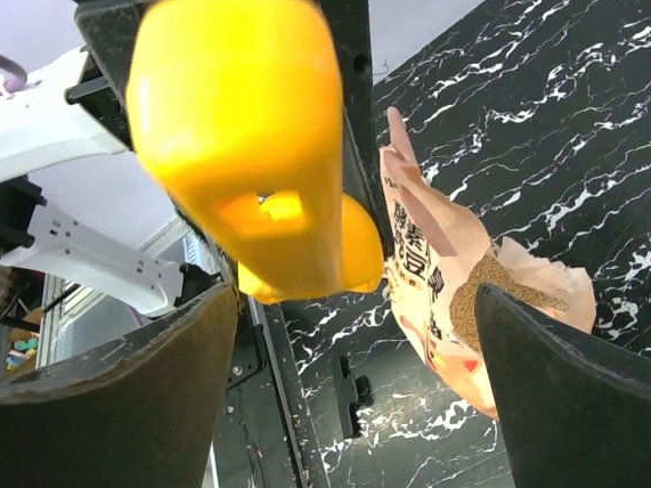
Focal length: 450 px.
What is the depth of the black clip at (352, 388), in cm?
54.2
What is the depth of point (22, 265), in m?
0.439
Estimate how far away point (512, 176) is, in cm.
57.2
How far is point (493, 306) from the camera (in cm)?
13.1
